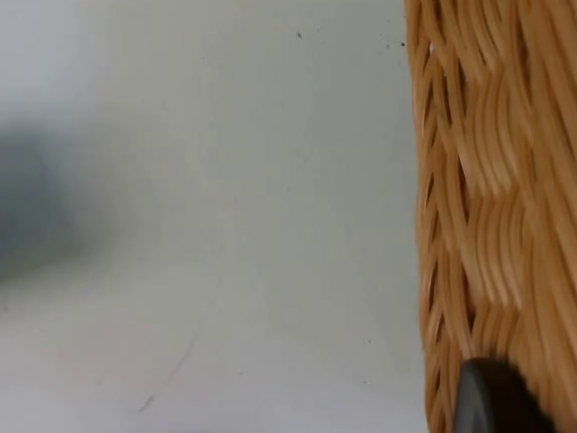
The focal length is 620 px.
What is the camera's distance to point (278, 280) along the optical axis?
0.24 meters

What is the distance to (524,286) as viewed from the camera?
10.9 centimetres

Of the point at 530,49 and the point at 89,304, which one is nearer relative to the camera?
the point at 530,49

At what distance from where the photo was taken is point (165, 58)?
0.23 meters

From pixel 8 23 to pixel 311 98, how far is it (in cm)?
11.2

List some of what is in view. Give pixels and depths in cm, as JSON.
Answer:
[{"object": "woven wall", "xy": [520, 201], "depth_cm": 11.4}]

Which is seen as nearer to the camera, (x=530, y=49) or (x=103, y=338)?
(x=530, y=49)

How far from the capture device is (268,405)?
0.23 meters

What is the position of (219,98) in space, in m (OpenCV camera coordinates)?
(-0.026, -0.045, 0.236)

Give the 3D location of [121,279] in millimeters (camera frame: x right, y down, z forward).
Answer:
(-57, 22, 214)

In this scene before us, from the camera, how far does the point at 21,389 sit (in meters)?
0.20

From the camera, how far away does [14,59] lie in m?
0.21

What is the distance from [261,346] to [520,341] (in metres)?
0.14

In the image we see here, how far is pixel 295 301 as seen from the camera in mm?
241

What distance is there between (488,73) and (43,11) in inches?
6.14

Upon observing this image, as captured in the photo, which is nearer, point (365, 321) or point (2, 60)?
point (2, 60)

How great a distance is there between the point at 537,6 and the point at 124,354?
16.6 cm

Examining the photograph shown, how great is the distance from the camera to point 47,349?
0.20 m
